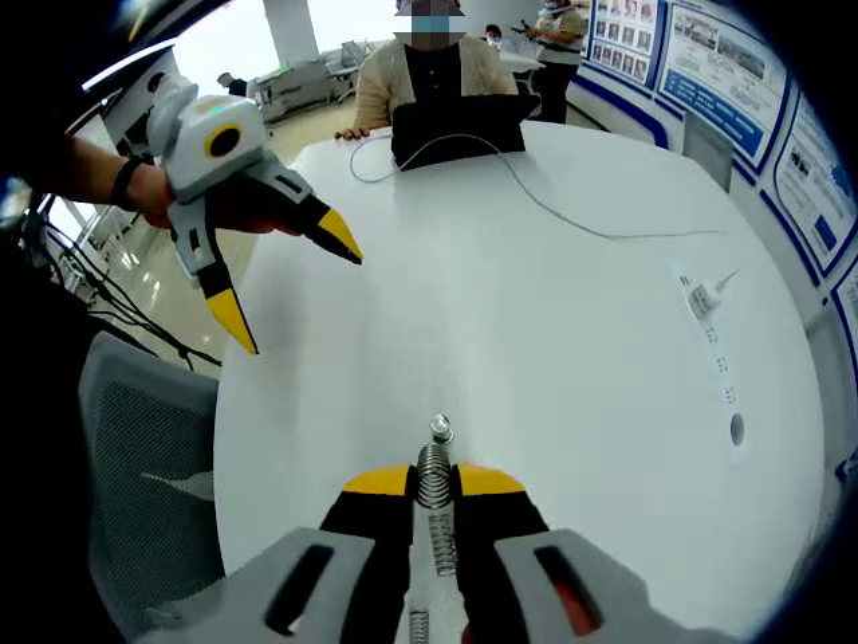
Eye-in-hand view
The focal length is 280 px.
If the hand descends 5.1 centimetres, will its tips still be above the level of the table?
Yep
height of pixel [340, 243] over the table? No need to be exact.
It's 9 centimetres up.
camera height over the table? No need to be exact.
The camera is at 23 centimetres.
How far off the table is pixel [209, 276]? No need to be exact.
It's 13 centimetres up.
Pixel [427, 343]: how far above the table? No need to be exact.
It's 0 centimetres up.
